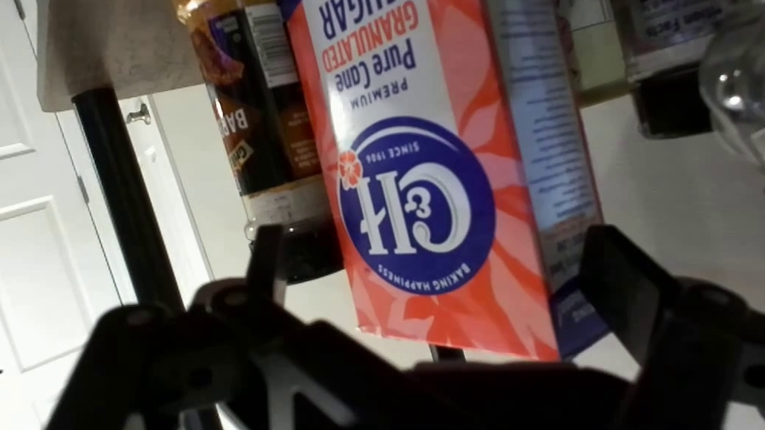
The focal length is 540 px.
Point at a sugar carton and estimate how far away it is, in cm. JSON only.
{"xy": [418, 12], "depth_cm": 17.0}
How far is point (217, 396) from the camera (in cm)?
11.6
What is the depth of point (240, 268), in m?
1.458
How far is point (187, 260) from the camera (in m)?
1.790
